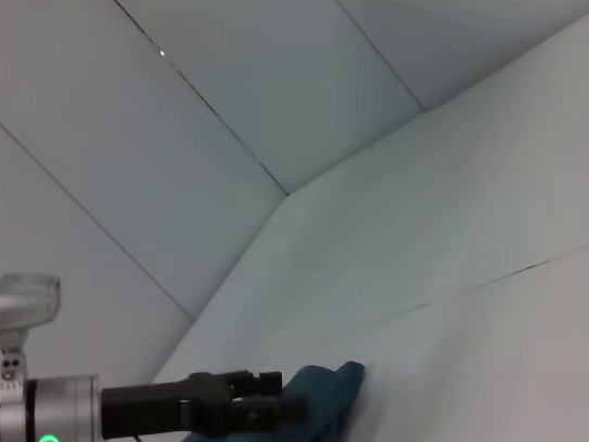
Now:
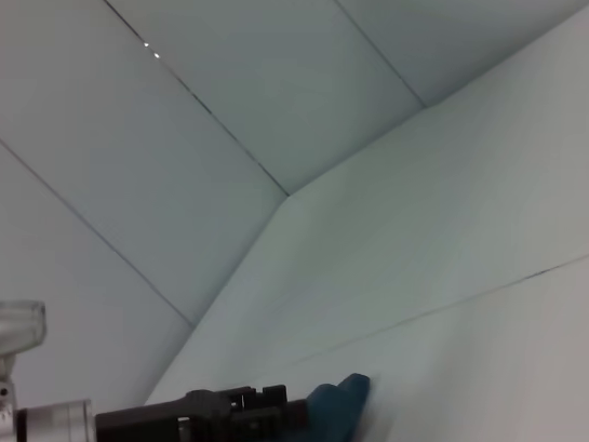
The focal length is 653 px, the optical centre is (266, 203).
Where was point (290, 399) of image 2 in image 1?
[285, 385]
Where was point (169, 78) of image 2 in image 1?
[174, 76]
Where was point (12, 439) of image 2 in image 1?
[21, 407]
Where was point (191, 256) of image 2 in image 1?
[192, 251]
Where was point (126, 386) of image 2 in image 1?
[126, 376]
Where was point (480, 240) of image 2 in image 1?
[474, 236]
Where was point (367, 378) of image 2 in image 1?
[362, 366]
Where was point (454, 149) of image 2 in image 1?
[451, 151]
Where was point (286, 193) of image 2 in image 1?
[286, 193]
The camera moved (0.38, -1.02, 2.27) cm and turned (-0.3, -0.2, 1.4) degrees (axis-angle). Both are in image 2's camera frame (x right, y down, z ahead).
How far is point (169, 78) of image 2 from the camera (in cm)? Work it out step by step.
In image 1: (174, 76)
Lens distortion: small
With the camera's turn undone = (174, 76) rotated by (0.3, 0.2, -1.4) degrees = (173, 75)
Shift in x = 173 - 169 = 4 px, too small to triangulate
Estimated depth ≈ 131.7 cm
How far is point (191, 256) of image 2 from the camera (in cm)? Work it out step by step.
In image 1: (192, 251)
Lens distortion: small
With the camera's turn undone = (192, 251) rotated by (0.3, 0.2, -1.4) degrees = (195, 249)
Shift in y = 249 - 256 = -7 px, too small to triangulate
Estimated depth ≈ 121.5 cm
